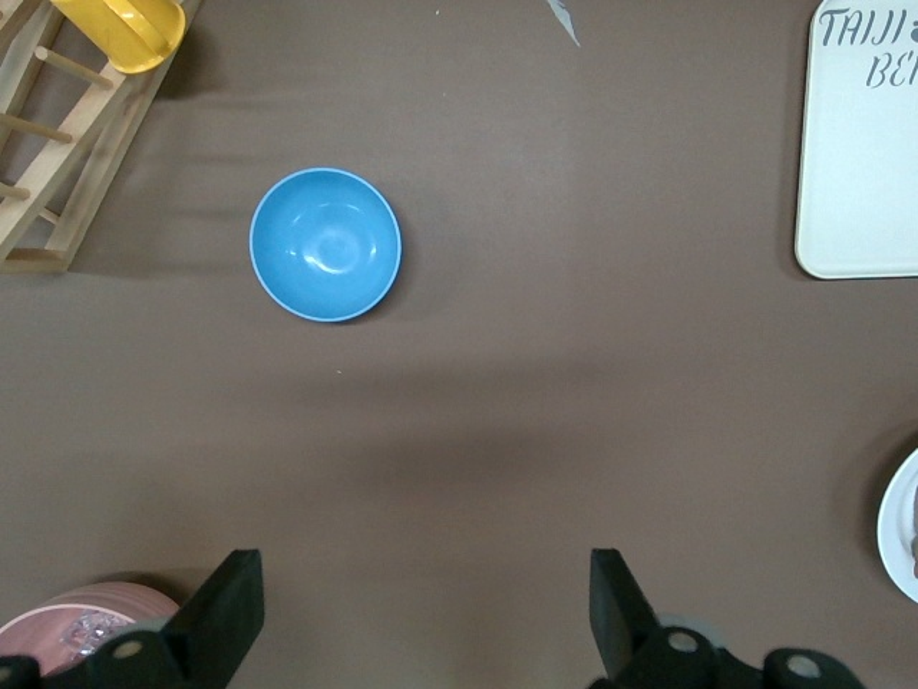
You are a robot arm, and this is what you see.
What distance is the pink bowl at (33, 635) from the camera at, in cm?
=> Roughly 58.4 centimeters.
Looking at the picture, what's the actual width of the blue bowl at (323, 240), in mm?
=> Just about 136 millimeters.
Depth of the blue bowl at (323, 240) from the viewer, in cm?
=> 53.6 centimeters, roughly.
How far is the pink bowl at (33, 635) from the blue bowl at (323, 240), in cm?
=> The distance is about 51.9 centimeters.
